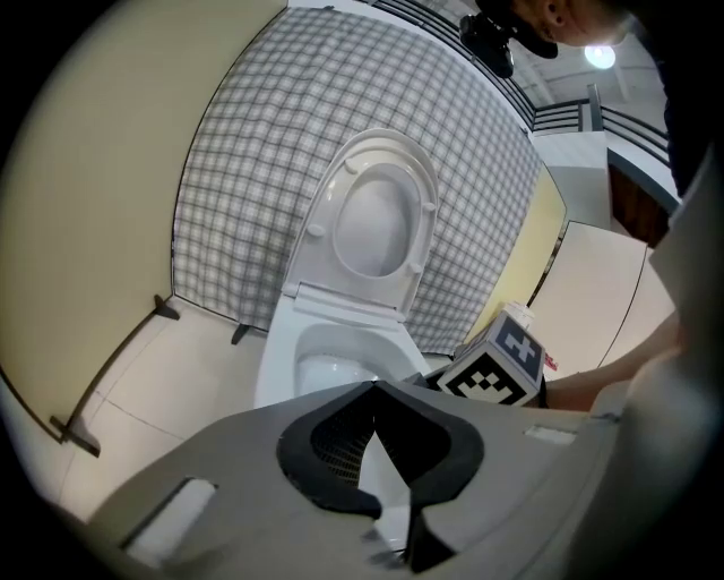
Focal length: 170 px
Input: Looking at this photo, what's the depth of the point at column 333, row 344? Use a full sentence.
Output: In this image, the depth of the point at column 333, row 344 is roughly 17.0 in.
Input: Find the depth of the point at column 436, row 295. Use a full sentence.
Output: The camera's distance to the point at column 436, row 295 comes out to 36.5 in.
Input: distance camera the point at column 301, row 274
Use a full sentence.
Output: The z-distance from the camera to the point at column 301, row 274 is 16.7 in.
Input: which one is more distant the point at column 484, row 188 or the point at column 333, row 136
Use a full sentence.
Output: Depth comparison of the point at column 484, row 188 and the point at column 333, row 136: the farther is the point at column 484, row 188.
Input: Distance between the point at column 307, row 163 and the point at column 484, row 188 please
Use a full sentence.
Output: The distance from the point at column 307, row 163 to the point at column 484, row 188 is 35.0 in.
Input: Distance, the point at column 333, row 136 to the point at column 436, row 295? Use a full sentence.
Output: The distance of the point at column 333, row 136 from the point at column 436, row 295 is about 35.8 in.
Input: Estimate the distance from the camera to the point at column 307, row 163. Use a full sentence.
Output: The z-distance from the camera to the point at column 307, row 163 is 21.5 in.
